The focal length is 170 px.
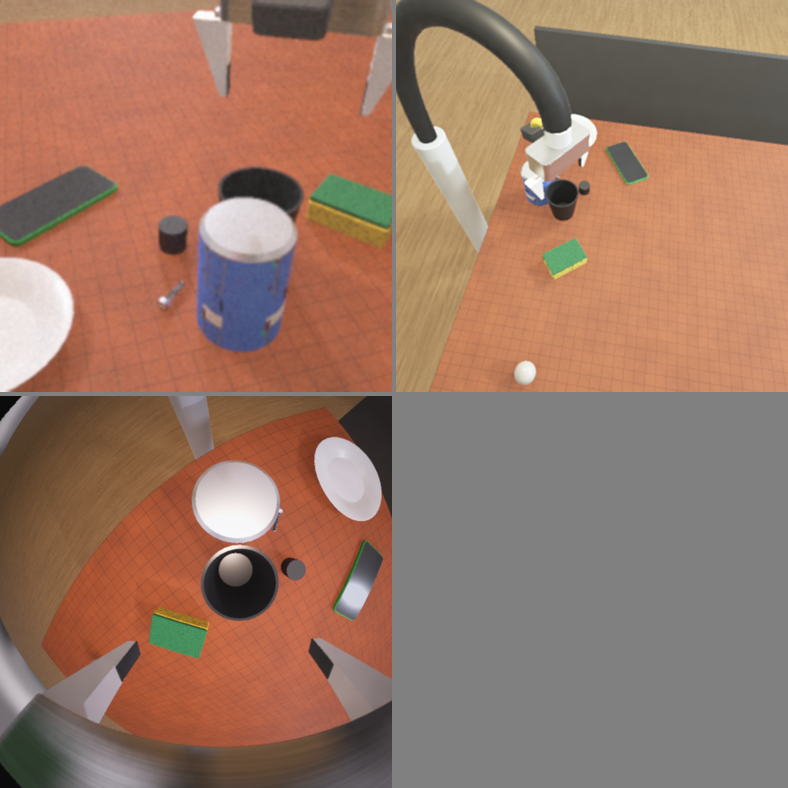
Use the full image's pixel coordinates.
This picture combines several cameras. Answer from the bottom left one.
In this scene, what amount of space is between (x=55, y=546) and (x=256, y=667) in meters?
1.83

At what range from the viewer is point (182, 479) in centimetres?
21.9

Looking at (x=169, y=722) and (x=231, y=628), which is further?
(x=169, y=722)

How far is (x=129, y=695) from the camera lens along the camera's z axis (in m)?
0.39

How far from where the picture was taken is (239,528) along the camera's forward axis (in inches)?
5.04

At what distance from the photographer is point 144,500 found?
237mm

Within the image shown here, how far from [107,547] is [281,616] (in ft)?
1.04

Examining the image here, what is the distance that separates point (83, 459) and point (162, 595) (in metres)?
1.62

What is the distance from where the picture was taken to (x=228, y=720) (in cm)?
36.1

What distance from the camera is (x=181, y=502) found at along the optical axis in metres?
0.23

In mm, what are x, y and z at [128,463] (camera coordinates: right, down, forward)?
(-518, -904, 944)

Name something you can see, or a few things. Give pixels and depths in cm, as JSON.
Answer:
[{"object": "can", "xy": [235, 502], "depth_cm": 12.2}, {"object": "cup", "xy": [239, 583], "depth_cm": 24.8}, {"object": "bolt", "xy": [276, 524], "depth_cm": 20.9}, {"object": "plate", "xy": [348, 478], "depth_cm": 16.0}, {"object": "cap", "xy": [293, 568], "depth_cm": 20.4}, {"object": "sponge", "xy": [178, 632], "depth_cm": 25.7}]

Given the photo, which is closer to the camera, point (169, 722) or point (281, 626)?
point (281, 626)

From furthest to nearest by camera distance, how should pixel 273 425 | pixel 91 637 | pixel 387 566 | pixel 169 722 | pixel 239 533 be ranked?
1. pixel 169 722
2. pixel 91 637
3. pixel 387 566
4. pixel 273 425
5. pixel 239 533

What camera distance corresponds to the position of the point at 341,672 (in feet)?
0.17

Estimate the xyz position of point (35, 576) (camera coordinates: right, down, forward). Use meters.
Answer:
(-1.894, -0.169, 1.420)

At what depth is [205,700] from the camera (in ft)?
1.13

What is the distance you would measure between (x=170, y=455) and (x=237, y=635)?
1172mm
